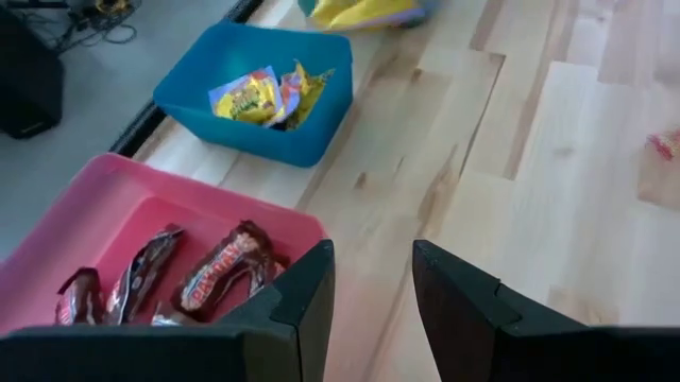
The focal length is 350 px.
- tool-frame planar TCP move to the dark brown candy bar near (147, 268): left: 18.5 centimetres, then down: 11.1 centimetres
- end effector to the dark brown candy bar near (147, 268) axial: 16.6 centimetres
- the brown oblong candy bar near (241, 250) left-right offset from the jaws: left: 9.5 centimetres
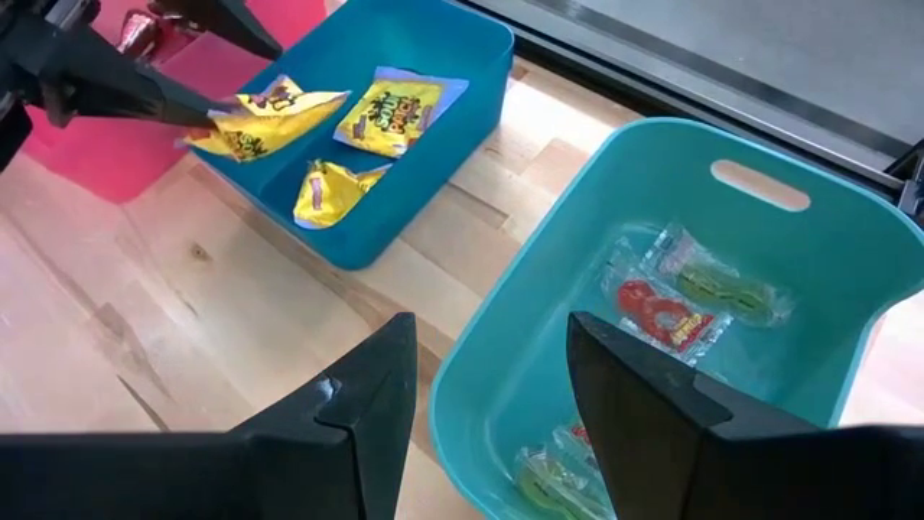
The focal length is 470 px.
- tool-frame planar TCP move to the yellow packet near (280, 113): left: 10.2 centimetres, then up: 4.1 centimetres
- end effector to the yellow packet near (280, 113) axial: 15.3 centimetres
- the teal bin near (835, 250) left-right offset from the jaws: right: 17.0 centimetres
